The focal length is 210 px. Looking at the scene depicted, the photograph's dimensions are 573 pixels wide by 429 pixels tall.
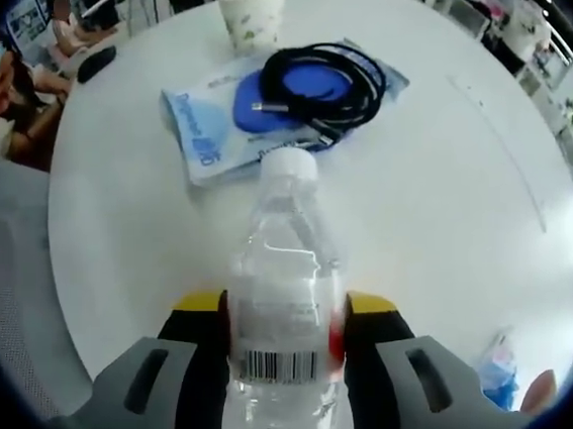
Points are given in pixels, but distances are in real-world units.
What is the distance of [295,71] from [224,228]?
5.81 inches

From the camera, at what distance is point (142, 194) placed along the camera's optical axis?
0.141 metres

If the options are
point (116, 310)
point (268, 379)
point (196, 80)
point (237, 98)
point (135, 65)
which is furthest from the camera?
point (135, 65)

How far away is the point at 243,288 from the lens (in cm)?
8.4

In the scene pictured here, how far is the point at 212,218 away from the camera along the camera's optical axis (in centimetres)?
13.7

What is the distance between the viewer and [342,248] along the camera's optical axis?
133 mm

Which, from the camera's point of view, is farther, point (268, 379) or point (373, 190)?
point (373, 190)

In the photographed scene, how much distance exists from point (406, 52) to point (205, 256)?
0.360 metres

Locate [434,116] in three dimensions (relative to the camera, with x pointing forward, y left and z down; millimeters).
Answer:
(172, -159, -101)

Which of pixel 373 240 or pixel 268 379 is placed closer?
pixel 268 379

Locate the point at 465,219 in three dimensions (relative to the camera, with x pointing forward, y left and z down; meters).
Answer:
(0.139, -0.156, 0.008)

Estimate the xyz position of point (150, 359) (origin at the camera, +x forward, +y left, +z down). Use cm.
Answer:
(4.9, 4.6, 5.1)

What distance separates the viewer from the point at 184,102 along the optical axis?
14.4 centimetres

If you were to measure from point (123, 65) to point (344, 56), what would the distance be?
333mm

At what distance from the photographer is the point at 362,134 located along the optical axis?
15.9cm

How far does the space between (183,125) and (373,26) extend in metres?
0.351

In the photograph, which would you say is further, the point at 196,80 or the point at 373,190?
the point at 196,80

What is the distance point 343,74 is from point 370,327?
19.6 cm

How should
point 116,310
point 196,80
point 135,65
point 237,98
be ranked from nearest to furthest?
point 116,310 → point 237,98 → point 196,80 → point 135,65

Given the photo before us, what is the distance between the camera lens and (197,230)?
0.135 m

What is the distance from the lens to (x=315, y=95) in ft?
0.496

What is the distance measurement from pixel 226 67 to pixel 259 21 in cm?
5.8

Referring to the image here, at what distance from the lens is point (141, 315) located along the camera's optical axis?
0.115 m
